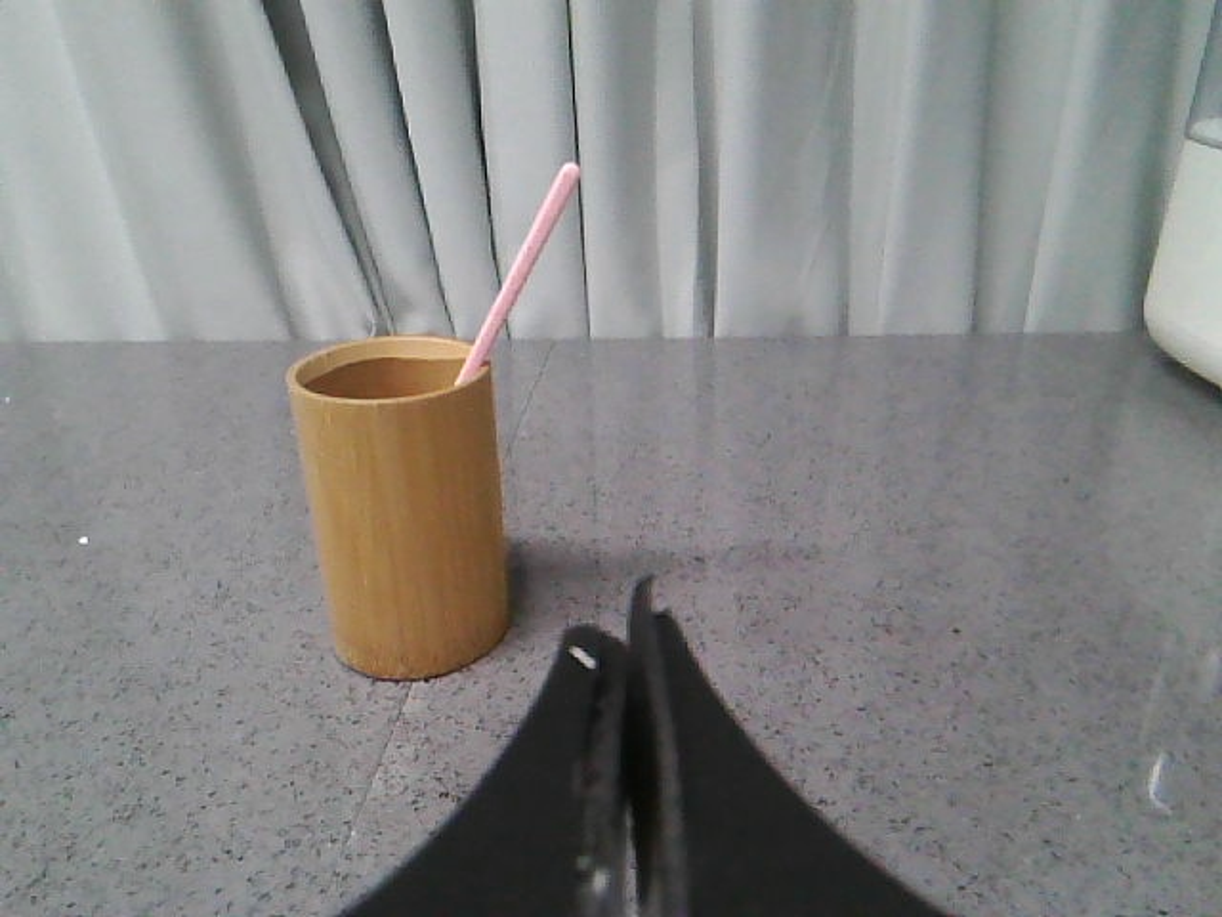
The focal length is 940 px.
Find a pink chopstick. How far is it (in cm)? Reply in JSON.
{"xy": [566, 180], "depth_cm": 36.2}
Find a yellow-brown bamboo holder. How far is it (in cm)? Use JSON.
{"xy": [396, 440], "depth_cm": 35.8}
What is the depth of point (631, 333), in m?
0.820
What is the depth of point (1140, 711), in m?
0.373
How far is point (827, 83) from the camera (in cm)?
73.1
